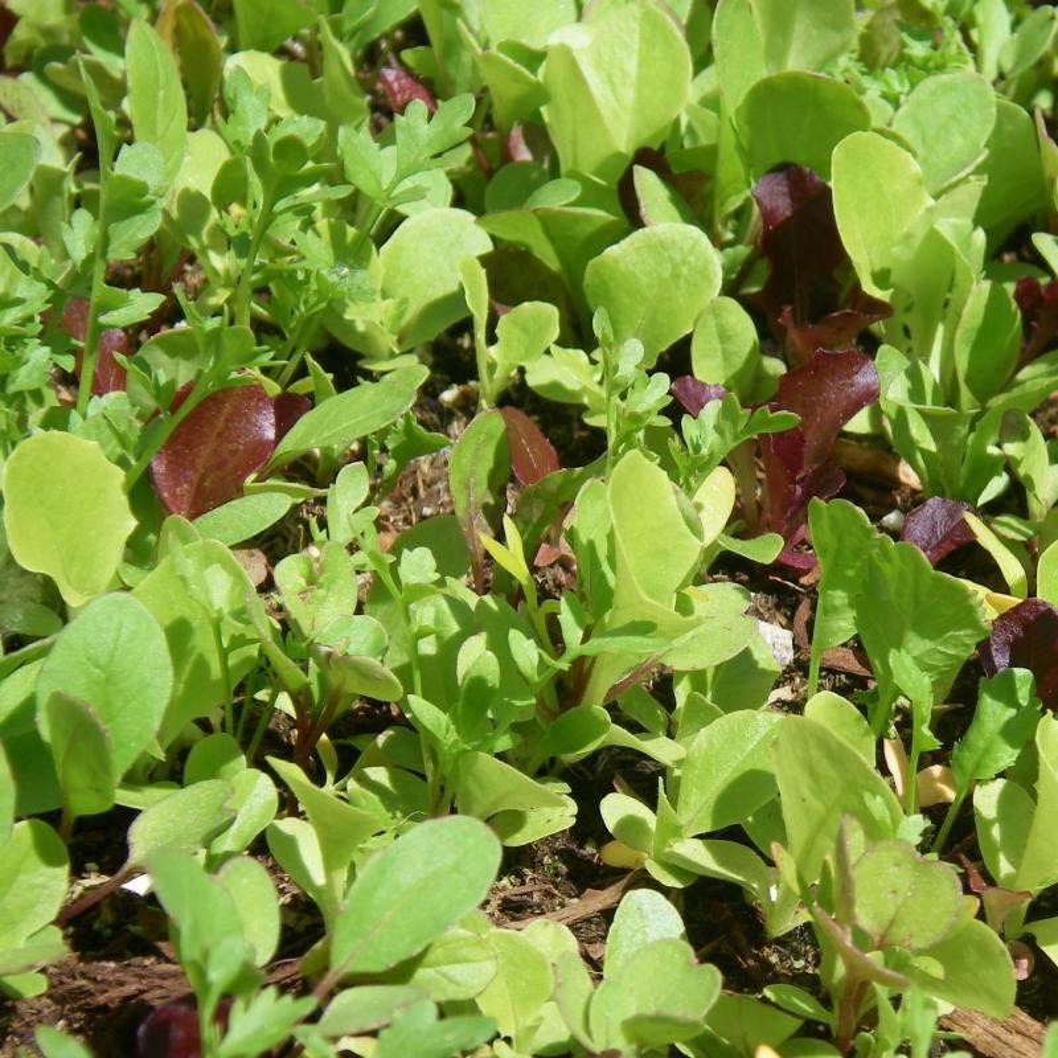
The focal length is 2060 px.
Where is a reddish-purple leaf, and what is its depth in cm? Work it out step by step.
Position in the image: (813, 433)
Edges: (773, 530), (845, 349)
Span in pixels = sqrt((845 - 773)^2 + (530 - 349)^2) = 195 px
Real span: about 3.8 cm
Distance = focal length * real span / span in pixels = 2060 * 3.8 / 195 = 40.1 cm
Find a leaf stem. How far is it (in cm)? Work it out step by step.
Position in the image: (95, 296)
Edges: (82, 415), (106, 162)
Span in pixels = sqrt((106 - 82)^2 + (415 - 162)^2) = 254 px
Real span: about 4.6 cm
Distance = focal length * real span / span in pixels = 2060 * 4.6 / 254 = 37.3 cm
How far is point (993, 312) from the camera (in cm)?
41.8
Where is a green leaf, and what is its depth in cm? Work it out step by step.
Position in the image: (111, 675)
Edges: (101, 598), (124, 773)
Span in pixels = sqrt((124 - 101)^2 + (773 - 598)^2) = 177 px
Real span: about 2.8 cm
Distance = focal length * real span / span in pixels = 2060 * 2.8 / 177 = 32.6 cm
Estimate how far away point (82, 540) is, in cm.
34.5
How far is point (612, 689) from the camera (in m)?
0.36
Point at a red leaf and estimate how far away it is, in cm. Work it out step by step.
Position in the image: (808, 266)
Edges: (779, 168), (829, 348)
Span in pixels = sqrt((829 - 779)^2 + (348 - 168)^2) = 187 px
Real span: about 3.9 cm
Distance = focal length * real span / span in pixels = 2060 * 3.9 / 187 = 43.0 cm
